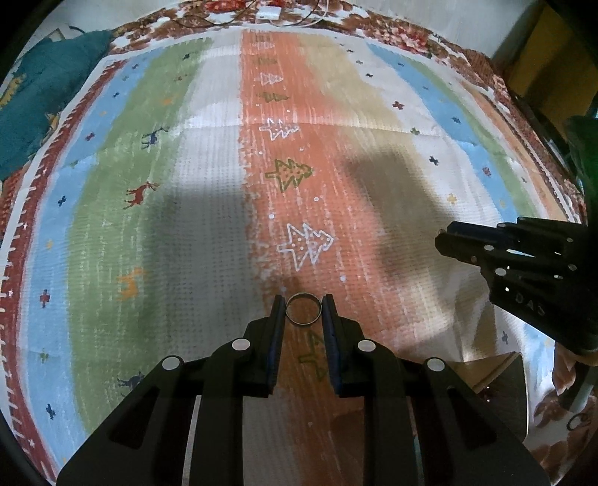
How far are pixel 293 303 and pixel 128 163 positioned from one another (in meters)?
0.220

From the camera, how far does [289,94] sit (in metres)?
0.256

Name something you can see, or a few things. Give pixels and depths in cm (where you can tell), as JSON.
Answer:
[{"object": "plain silver ring", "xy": [304, 308]}, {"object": "striped cloth", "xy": [210, 208], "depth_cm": 17.6}]

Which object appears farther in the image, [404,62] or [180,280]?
[404,62]

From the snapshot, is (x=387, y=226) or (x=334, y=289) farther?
(x=387, y=226)

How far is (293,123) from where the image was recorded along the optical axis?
0.759 feet

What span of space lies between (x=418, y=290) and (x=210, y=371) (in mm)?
174

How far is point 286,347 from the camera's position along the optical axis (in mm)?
145

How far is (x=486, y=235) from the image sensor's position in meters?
0.130

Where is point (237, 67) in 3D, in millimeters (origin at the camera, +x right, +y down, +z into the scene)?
(-105, -290, 276)

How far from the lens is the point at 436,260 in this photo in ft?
0.629

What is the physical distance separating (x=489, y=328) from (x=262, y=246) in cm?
23.4

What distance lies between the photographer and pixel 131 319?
0.129 m

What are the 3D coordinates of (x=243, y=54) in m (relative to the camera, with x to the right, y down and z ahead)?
(-0.107, -0.347, 0.296)

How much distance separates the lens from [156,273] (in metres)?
0.147

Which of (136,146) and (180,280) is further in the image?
(136,146)

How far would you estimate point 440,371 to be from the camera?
61 millimetres

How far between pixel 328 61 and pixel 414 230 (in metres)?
0.359
